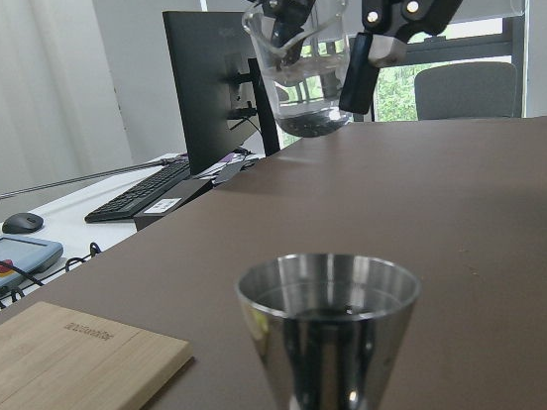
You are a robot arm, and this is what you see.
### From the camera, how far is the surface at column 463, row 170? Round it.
83 centimetres

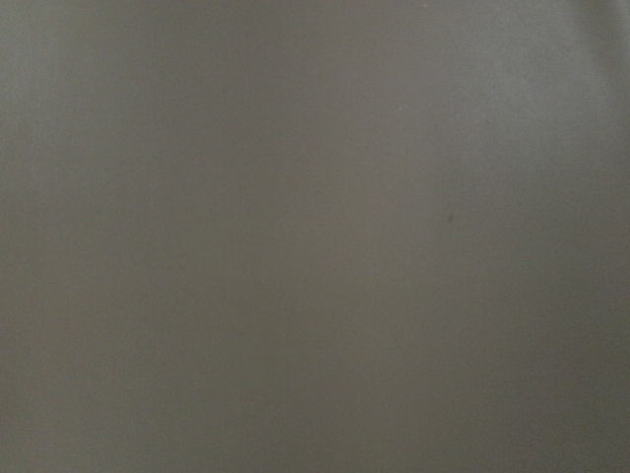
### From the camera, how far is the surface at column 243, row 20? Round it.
35 centimetres

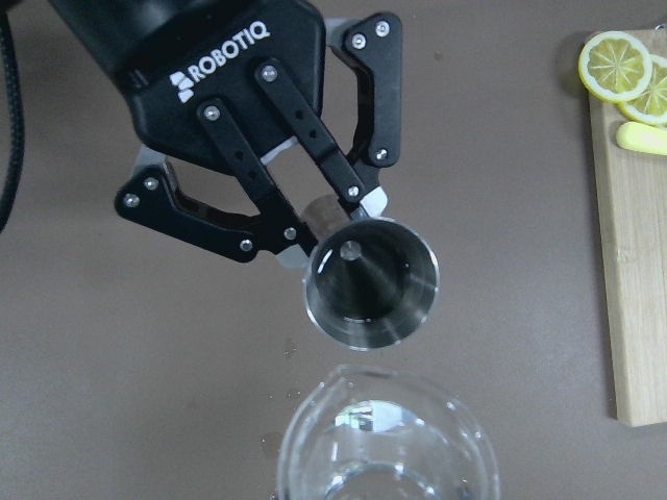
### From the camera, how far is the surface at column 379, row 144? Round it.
19 centimetres

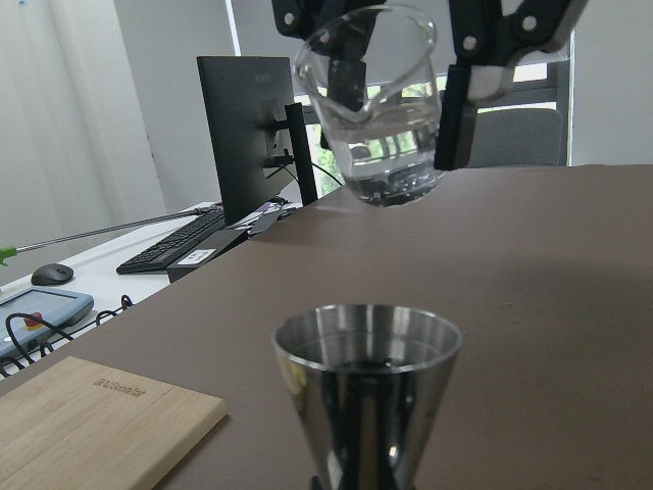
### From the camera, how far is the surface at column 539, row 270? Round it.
64 centimetres

